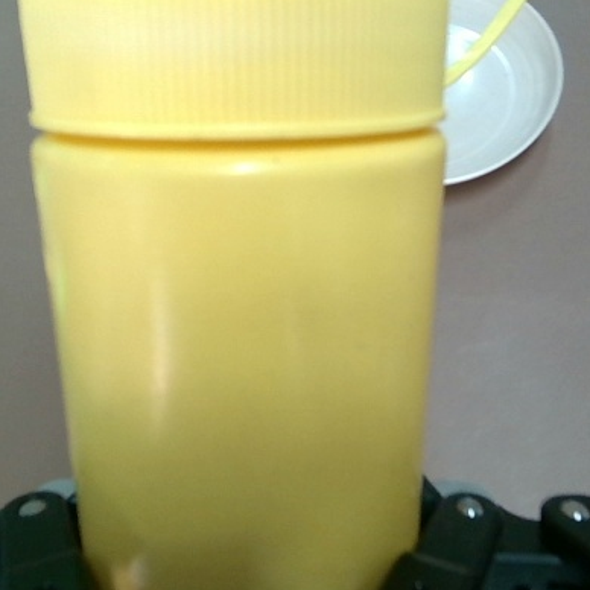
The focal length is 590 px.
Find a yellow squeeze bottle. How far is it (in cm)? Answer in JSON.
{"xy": [234, 66], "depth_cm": 6.5}
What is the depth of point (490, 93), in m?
0.442
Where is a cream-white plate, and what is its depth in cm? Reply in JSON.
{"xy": [502, 104], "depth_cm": 43.5}
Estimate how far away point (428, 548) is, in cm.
9.6
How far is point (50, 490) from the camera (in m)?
0.113
